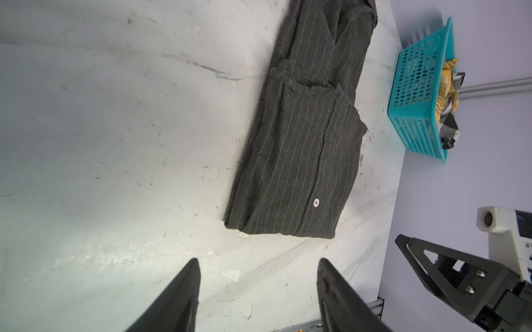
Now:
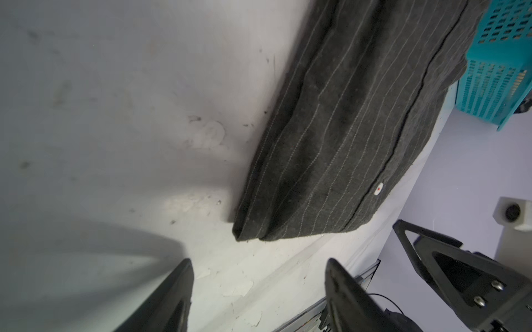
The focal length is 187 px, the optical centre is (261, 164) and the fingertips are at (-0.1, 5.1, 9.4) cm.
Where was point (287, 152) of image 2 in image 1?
[247, 179]
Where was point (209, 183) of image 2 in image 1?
[211, 197]
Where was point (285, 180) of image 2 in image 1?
[250, 194]
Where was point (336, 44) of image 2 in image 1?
[263, 132]
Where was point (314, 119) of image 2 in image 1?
[257, 162]
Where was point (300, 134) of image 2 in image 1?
[252, 170]
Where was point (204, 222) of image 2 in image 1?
[209, 218]
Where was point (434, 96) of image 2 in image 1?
[351, 145]
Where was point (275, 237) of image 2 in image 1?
[249, 230]
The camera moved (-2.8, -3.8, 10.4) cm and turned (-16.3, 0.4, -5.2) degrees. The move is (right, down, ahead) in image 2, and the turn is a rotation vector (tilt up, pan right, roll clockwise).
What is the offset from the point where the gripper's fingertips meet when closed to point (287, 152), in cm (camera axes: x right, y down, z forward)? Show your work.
Same point in image 1: (247, 179)
Lens distortion: small
Without the rotation = (247, 179) rotated by (16.3, -0.4, 5.2) degrees = (247, 124)
Parallax in x = 247 - 287 = -40 px
Pixels from centre = 247 - 261 = -14 px
Depth = (focal length * move right - pixels from centre * move ahead) / parallax = (187 * (-2.8) - (-14) * 10.4) / (-40) = (-523.6 - (-145.6)) / (-40) = -378 / (-40) = 9.4 cm
Right of the camera = (x - centre x) * depth / focal length = (287 - 261) * 9.4 / 187 = 1.3 cm
Down from the camera = (y - centre y) * depth / focal length = (152 - 164) * 9.4 / 187 = -0.6 cm
From the fingertips = (right, down, depth) - fingertips = (1.3, -0.6, 9.4) - (-0.1, 5.1, 9.4) = (1.4, -5.7, 0.0) cm
Is that point where the fingertips would close? no
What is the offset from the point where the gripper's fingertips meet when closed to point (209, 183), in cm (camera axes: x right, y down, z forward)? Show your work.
Same point in image 1: (211, 197)
Lens distortion: small
Without the rotation = (211, 197) rotated by (16.3, -0.4, 5.2) degrees = (210, 139)
Parallax in y = 139 - 183 = -44 px
Pixels from centre = 139 - 164 = -25 px
Depth = (focal length * move down - pixels from centre * move ahead) / parallax = (187 * (-3.8) - (-25) * 10.4) / (-44) = (-710.6 - (-260)) / (-44) = -450.6 / (-44) = 10.2 cm
Right of the camera = (x - centre x) * depth / focal length = (209 - 261) * 10.2 / 187 = -2.8 cm
Down from the camera = (y - centre y) * depth / focal length = (183 - 164) * 10.2 / 187 = 1.0 cm
From the fingertips = (right, down, depth) - fingertips = (-2.8, 1.0, 10.2) - (-0.1, 5.1, 9.4) = (-2.7, -4.1, 0.8) cm
Is that point where the fingertips would close? no
